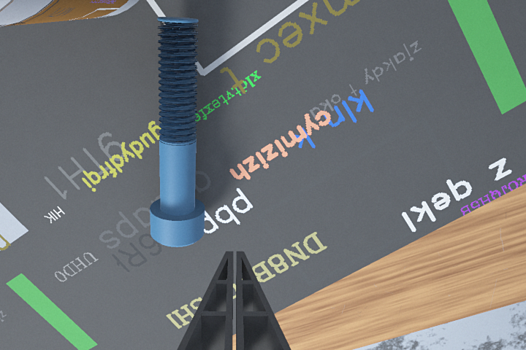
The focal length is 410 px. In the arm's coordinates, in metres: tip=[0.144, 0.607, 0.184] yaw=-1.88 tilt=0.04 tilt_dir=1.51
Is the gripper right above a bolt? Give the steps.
Bolt: pixel (177, 137)
Where the gripper would land: (241, 163)
Offset right in the image ≈ -0.032 m
Offset up in the image ≈ 0.021 m
Image right, in the arm's axes = (cos(yaw), sin(yaw)) = (cos(-1.88), sin(-1.88)) = (-0.304, -0.953)
Image up, in the arm's axes = (-sin(yaw), cos(yaw)) = (0.953, -0.304)
Move = offset right × image right + offset up × image up = -0.032 × (-0.304, -0.953) + 0.021 × (0.953, -0.304) = (0.030, 0.024) m
New position = tip + move = (0.144, 0.607) + (0.030, 0.024) = (0.174, 0.631) m
Distance to move = √(0.030² + 0.024²) = 0.038 m
Lined up (within 0.02 m)? 0.038 ≥ 0.02, so no
